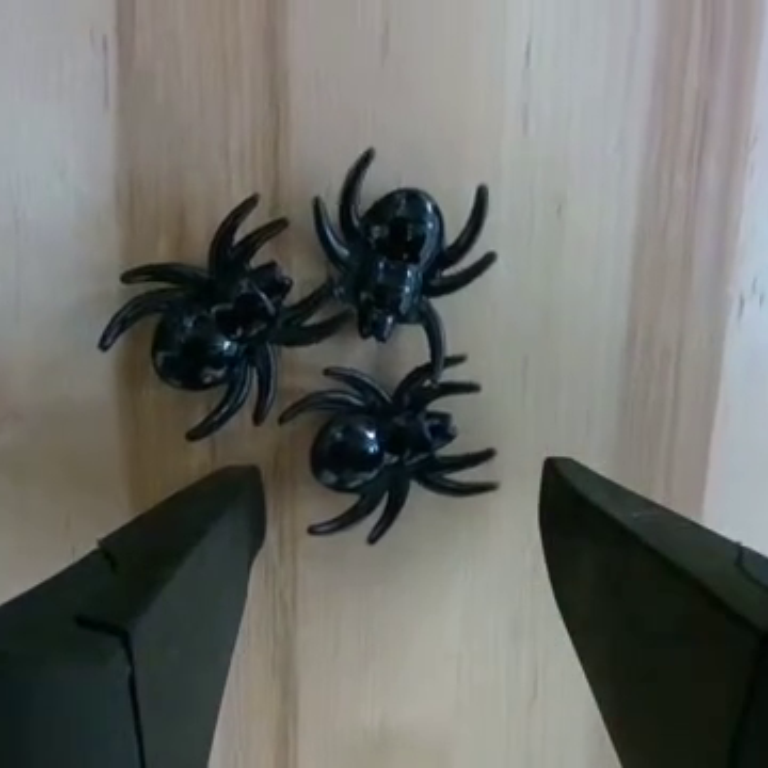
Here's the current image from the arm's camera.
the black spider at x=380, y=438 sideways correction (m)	0.005 to the left
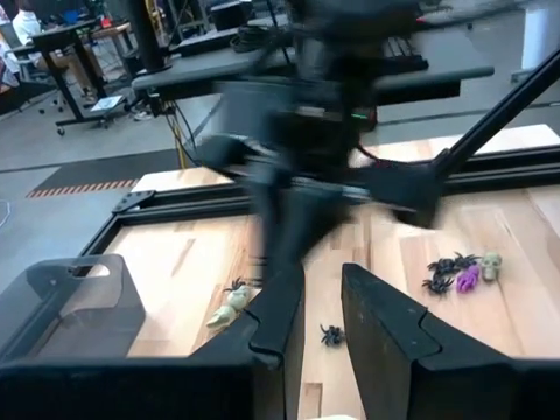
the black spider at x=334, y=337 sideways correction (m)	0.034 to the right
